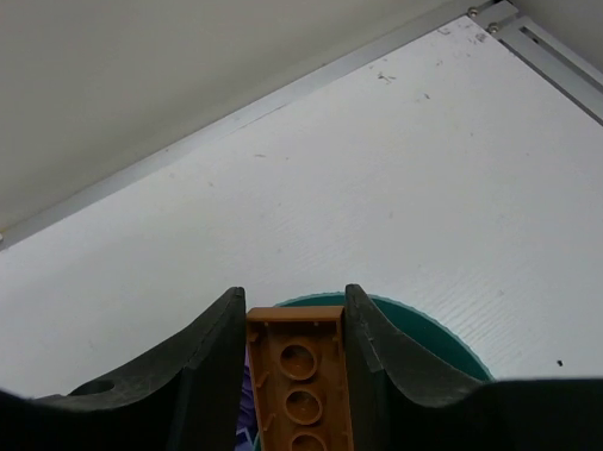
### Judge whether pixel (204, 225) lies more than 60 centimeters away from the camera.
nope

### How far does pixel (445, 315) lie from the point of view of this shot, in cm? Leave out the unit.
30.6

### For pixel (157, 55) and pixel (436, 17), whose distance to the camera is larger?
pixel (436, 17)

